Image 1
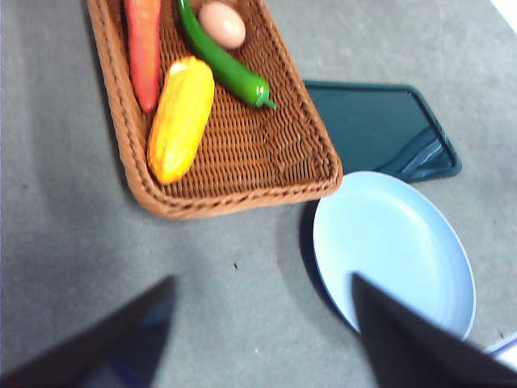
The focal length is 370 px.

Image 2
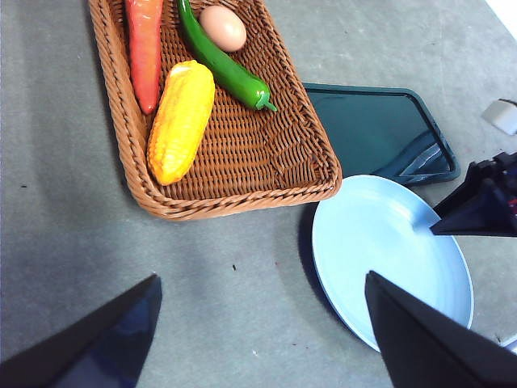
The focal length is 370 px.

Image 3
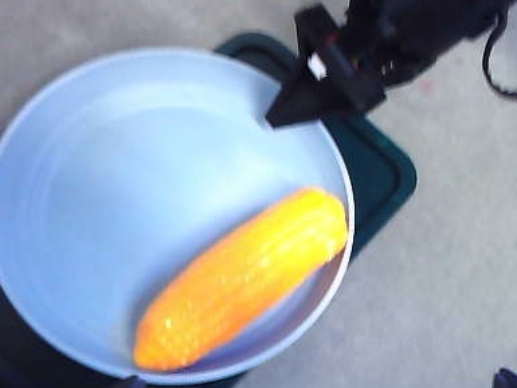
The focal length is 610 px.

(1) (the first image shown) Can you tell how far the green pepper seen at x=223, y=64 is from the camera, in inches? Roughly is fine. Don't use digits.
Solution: sixteen inches
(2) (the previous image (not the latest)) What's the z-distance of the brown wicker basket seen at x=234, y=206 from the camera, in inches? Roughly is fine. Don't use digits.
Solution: eleven inches
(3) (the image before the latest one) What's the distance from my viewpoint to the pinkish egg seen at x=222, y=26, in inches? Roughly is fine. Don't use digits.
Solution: sixteen inches
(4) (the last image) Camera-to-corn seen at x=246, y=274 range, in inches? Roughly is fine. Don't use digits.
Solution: thirteen inches
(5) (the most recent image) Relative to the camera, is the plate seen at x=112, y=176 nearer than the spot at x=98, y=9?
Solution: yes
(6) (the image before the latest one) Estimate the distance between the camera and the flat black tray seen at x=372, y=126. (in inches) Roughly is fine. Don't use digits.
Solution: twenty inches
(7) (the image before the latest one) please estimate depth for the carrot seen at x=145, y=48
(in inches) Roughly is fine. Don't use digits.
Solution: fourteen inches
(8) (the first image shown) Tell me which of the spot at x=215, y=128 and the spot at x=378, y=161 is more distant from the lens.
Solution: the spot at x=378, y=161
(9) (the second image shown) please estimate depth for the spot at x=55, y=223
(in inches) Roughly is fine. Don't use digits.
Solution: twelve inches
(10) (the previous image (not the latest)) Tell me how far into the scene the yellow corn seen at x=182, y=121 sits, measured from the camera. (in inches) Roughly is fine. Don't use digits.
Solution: twelve inches
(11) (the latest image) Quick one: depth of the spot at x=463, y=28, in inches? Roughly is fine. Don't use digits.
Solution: twelve inches
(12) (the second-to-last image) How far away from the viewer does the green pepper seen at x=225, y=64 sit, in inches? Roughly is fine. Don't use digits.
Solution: sixteen inches
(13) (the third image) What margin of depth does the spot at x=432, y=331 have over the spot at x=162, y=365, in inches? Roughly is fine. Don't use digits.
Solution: two inches
